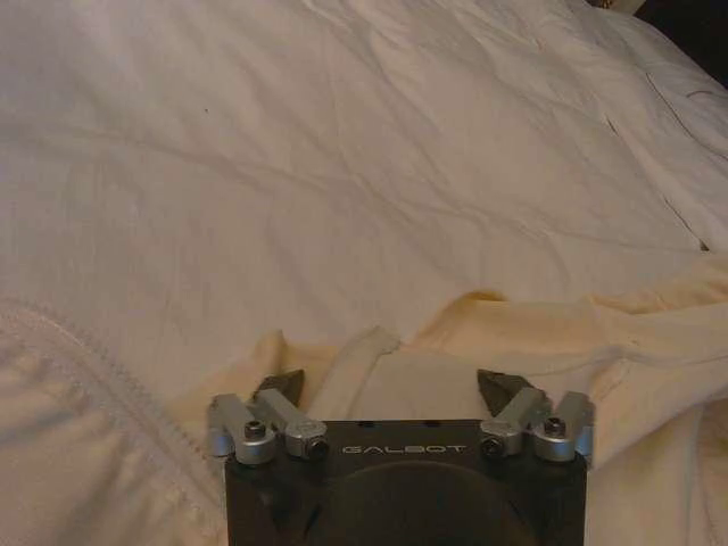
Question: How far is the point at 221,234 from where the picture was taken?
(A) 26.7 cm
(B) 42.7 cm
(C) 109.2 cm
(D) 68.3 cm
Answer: A

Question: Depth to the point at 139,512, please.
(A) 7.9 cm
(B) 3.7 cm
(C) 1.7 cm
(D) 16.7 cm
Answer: D

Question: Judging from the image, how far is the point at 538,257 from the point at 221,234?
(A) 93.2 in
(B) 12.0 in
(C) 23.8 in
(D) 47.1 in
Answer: B

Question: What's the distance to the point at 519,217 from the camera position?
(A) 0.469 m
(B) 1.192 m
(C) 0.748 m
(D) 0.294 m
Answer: A

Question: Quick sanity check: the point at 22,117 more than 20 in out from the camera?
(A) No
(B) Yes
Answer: A

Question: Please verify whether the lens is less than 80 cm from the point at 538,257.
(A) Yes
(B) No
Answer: A

